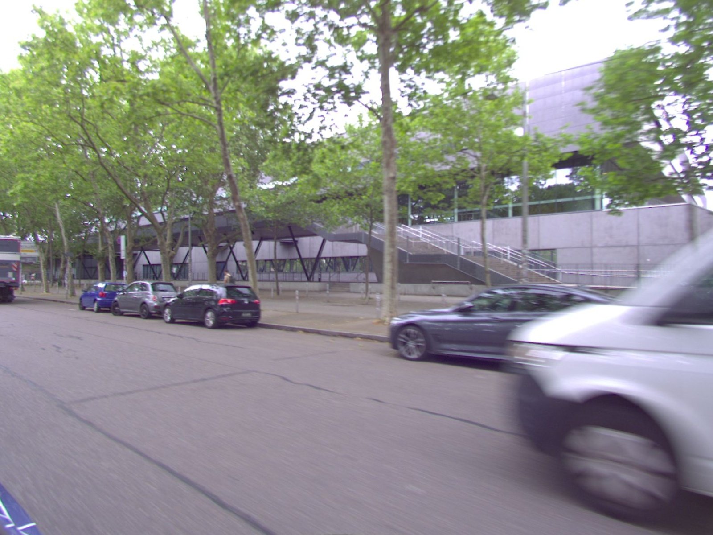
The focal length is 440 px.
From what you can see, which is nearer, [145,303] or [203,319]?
[203,319]

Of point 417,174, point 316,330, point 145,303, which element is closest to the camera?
point 316,330

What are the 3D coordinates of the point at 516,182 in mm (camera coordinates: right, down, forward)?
(7859, -4083, 22109)

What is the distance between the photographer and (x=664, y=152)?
1380 cm

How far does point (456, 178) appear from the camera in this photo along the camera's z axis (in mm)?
22906

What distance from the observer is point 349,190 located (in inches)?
833

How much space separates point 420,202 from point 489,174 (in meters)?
3.68

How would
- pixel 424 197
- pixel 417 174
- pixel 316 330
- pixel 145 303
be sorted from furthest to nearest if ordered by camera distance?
pixel 424 197, pixel 417 174, pixel 145 303, pixel 316 330

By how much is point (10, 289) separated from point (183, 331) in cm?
1859

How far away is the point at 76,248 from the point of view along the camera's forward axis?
5823 centimetres

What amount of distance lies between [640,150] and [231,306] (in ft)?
45.3

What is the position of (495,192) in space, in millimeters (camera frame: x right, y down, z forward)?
(7044, -3706, 22832)

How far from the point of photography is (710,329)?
8.28ft

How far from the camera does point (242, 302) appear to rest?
13840mm

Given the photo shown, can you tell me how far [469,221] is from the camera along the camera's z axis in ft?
130

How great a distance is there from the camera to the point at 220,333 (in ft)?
41.2

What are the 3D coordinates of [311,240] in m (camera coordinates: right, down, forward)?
(-5.32, -3.02, 52.22)

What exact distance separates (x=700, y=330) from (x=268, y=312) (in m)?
16.4

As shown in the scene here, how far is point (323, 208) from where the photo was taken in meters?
27.8

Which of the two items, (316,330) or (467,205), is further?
(467,205)

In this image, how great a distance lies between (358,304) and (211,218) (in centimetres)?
1602

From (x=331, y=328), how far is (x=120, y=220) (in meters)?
40.1

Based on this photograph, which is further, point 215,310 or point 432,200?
point 432,200
